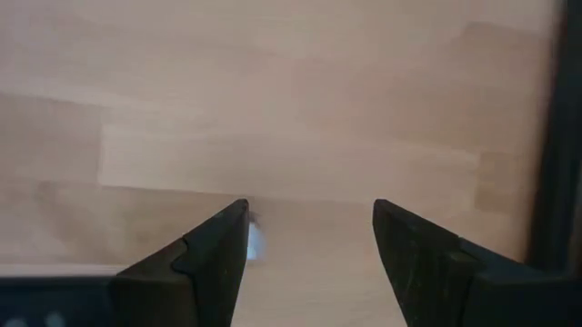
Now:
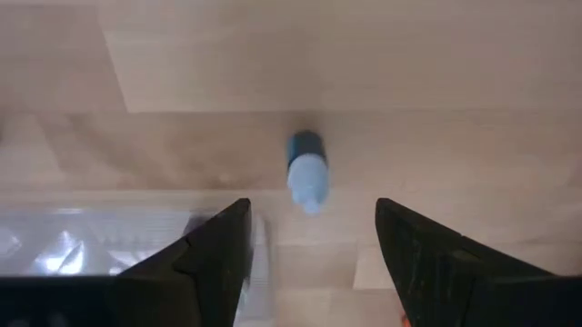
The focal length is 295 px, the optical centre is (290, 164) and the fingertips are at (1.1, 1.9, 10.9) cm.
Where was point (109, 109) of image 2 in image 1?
[80, 180]
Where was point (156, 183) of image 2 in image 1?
[95, 254]
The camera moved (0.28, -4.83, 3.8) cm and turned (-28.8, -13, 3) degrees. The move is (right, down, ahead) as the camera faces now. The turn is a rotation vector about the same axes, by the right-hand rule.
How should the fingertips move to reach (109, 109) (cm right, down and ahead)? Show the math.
Match in image 1: (80, 180)
Lens distortion: small
Without the rotation = (80, 180) rotated by (28.8, 13, -3) degrees = (152, 39)
Disparity in y = 39 - 109 = -70 px
Pixels from centre = 39 - 164 = -125 px
Depth = (focal length * move down - pixels from centre * move ahead) / disparity = (295 * (-4.83) - (-125) * 3.8) / (-70) = (-1424.85 - (-475)) / (-70) = -949.85 / (-70) = 13.6 cm
Right of the camera = (x - centre x) * depth / focal length = (109 - 290) * 13.6 / 295 = -8.3 cm
Down from the camera = (y - centre y) * depth / focal length = (109 - 164) * 13.6 / 295 = -2.5 cm
Offset = (right, down, depth) - fingertips = (-8.3, -2.5, 13.6) - (1.1, 1.9, 10.9) = (-9.4, -4.4, 2.7) cm
Would the fingertips close on that exact spot? no
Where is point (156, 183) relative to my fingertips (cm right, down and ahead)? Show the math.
Match in image 1: (95, 254)
Lens distortion: small
Without the rotation = (95, 254) rotated by (28.8, 13, -3) degrees = (185, 107)
Disparity in y = 107 - 183 = -76 px
Pixels from centre = 107 - 164 = -57 px
Depth = (focal length * move down - pixels from centre * move ahead) / disparity = (295 * (-4.83) - (-57) * 3.8) / (-76) = (-1424.85 - (-216.6)) / (-76) = -1208.25 / (-76) = 15.9 cm
Right of the camera = (x - centre x) * depth / focal length = (156 - 290) * 15.9 / 295 = -7.2 cm
Down from the camera = (y - centre y) * depth / focal length = (183 - 164) * 15.9 / 295 = 1.0 cm
Offset = (right, down, depth) - fingertips = (-7.2, 1.0, 15.9) - (1.1, 1.9, 10.9) = (-8.3, -0.9, 5.0) cm
Would the fingertips close on that exact spot? no
